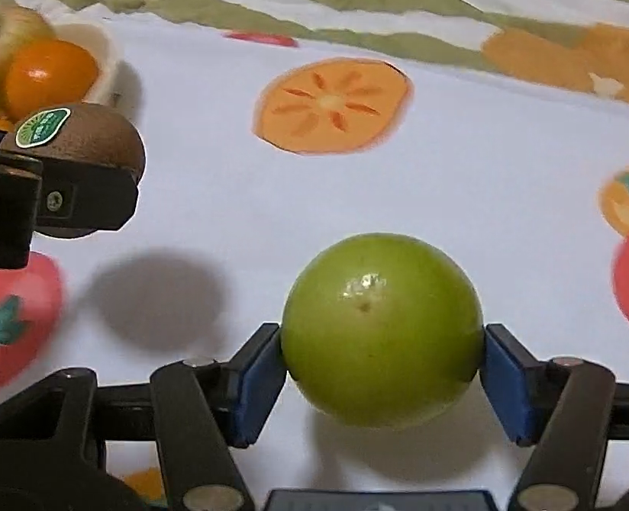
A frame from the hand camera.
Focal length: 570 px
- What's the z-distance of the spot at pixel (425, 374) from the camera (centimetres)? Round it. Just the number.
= 12
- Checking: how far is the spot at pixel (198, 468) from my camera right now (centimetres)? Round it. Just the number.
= 7
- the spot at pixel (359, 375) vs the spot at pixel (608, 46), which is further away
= spot at pixel (608, 46)
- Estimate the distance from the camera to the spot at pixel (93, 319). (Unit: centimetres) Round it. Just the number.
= 24
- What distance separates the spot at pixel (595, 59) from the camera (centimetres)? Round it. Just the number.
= 55
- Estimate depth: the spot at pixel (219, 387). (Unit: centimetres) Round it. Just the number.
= 11
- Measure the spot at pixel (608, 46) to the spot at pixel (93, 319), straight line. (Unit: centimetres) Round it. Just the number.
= 60
